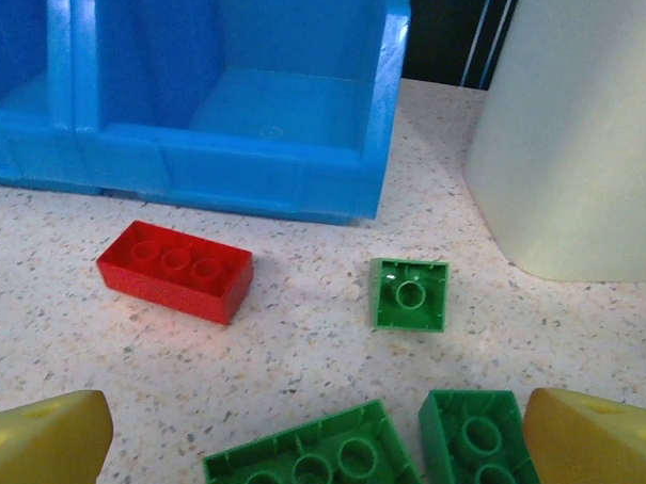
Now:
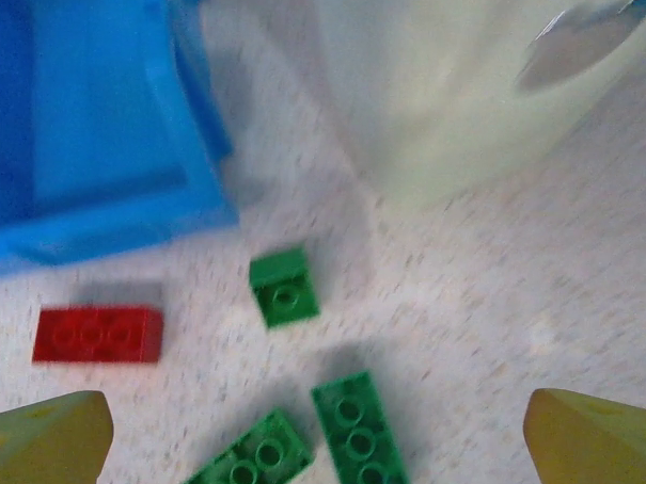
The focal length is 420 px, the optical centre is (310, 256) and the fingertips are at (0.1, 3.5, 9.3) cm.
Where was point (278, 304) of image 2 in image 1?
[400, 299]
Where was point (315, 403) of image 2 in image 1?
[435, 414]
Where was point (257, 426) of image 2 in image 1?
[346, 415]
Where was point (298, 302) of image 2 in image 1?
[423, 306]
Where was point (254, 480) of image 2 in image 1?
out of view
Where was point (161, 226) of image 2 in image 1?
[308, 183]
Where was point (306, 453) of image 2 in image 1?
[414, 471]
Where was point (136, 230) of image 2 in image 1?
[284, 174]
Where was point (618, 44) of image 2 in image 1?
out of view
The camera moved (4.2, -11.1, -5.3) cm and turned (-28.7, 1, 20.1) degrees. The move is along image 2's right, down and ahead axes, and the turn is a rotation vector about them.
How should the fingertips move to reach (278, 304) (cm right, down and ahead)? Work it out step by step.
Same point in image 1: (400, 299)
Lens distortion: small
Without the rotation = (400, 299) rotated by (28.7, -1, -20.1) degrees = (371, 46)
Shift in y = 46 − 304 = -258 px
Pixels from centre = 46 − 256 = -210 px
Depth = (focal length × move down − pixels from centre × move ahead) ÷ shift = (420 × (-11.1) − (-210) × (-5.3)) ÷ (-258) = (-4662 − 1113) ÷ (-258) = -5775 ÷ (-258) = 22.4 cm
Right of the camera = (x − centre x) × depth ÷ focal length = (278 − 310) × 22.4 ÷ 420 = -1.7 cm
Down from the camera = (y − centre y) × depth ÷ focal length = (304 − 256) × 22.4 ÷ 420 = 2.6 cm
Offset = (right, down, depth) − fingertips = (-1.7, 2.6, 22.4) − (0.1, 3.5, 9.3) = (-1.8, -0.9, 13.1) cm
Between the fingers? no
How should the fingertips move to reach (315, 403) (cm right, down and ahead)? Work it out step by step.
Same point in image 1: (435, 414)
Lens distortion: small
Without the rotation = (435, 414) rotated by (28.7, -1, -20.1) degrees = (432, 151)
Shift in y = 151 − 403 = -252 px
Pixels from centre = 151 − 256 = -105 px
Depth = (focal length × move down − pixels from centre × move ahead) ÷ shift = (420 × (-11.1) − (-105) × (-5.3)) ÷ (-252) = (-4662 − 556.5) ÷ (-252) = -5218.5 ÷ (-252) = 20.7 cm
Right of the camera = (x − centre x) × depth ÷ focal length = (315 − 310) × 20.7 ÷ 420 = 0.2 cm
Down from the camera = (y − centre y) × depth ÷ focal length = (403 − 256) × 20.7 ÷ 420 = 7.2 cm
Offset = (right, down, depth) − fingertips = (0.2, 7.2, 20.7) − (0.1, 3.5, 9.3) = (0.1, 3.7, 11.4) cm
Between the fingers? no
